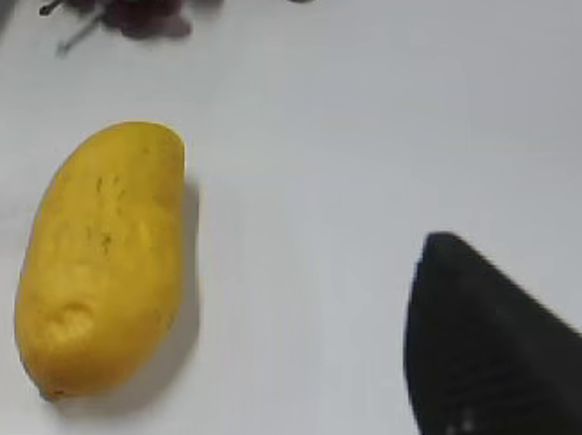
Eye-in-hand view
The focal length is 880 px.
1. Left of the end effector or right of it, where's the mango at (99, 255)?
Left.
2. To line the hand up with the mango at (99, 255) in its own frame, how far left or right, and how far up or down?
3.6cm left, 10.4cm down.
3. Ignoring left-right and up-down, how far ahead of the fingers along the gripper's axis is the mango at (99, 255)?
17.7cm.
